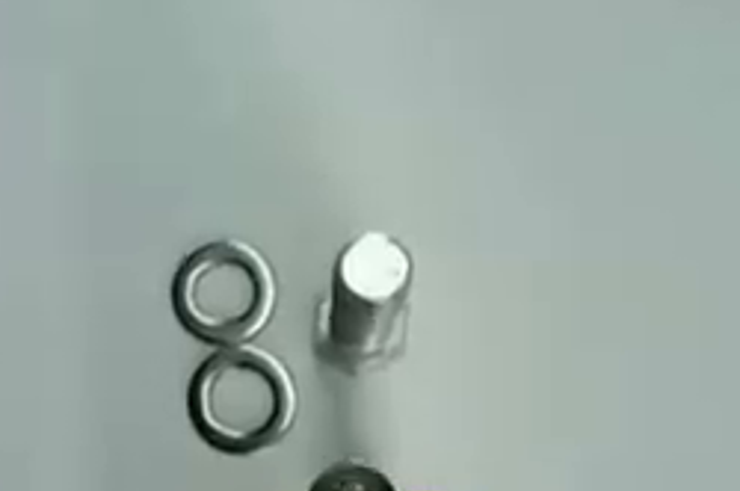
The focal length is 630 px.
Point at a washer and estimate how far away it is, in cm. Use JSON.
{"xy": [232, 359], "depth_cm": 20.6}
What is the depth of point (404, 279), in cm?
14.7
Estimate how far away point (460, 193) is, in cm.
23.1
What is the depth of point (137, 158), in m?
0.237
